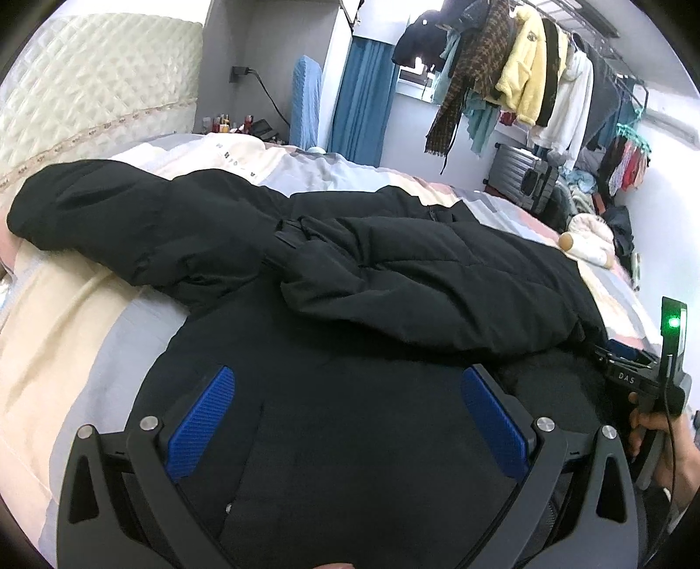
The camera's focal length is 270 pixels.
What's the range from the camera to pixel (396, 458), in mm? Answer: Estimated at 134 millimeters.
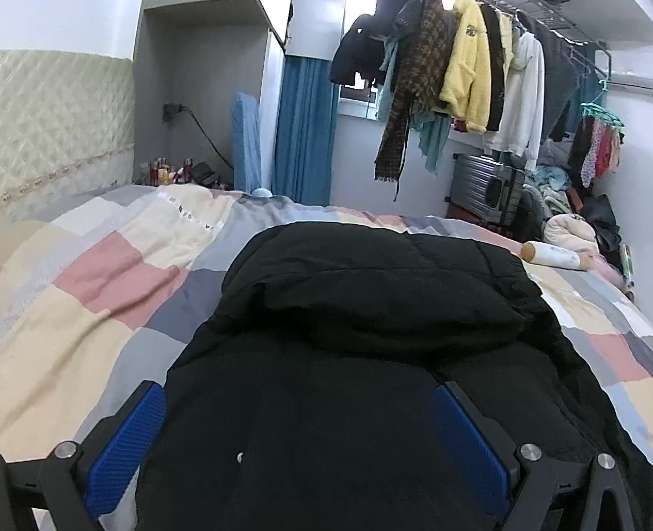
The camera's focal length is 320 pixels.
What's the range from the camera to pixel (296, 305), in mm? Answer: Estimated at 313 millimeters.
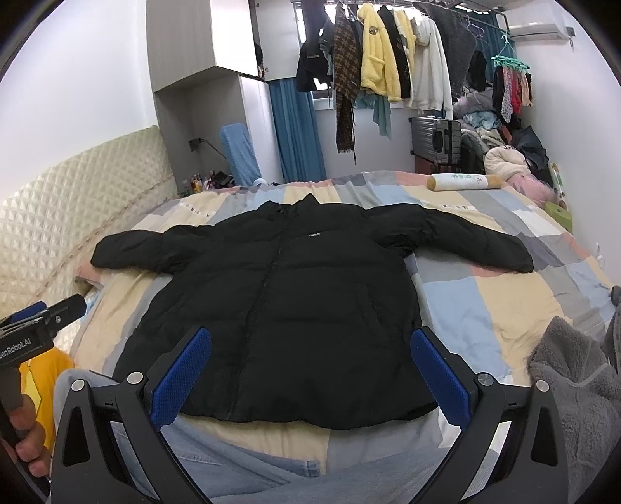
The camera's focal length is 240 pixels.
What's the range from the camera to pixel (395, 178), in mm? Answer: Estimated at 1003 millimeters.
